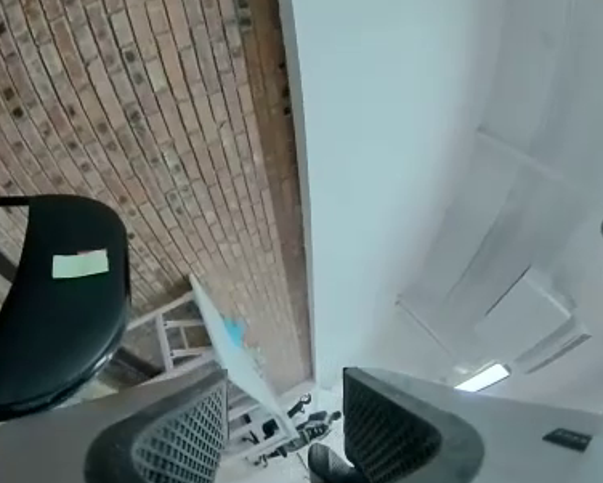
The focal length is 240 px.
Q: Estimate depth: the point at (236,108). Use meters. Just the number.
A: 0.829
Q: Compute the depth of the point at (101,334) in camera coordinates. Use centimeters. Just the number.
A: 19.9
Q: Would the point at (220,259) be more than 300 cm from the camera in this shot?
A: no
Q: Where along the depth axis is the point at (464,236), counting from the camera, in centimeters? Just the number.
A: 216.3
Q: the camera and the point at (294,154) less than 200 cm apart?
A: yes
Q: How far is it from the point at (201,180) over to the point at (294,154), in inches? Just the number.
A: 17.3
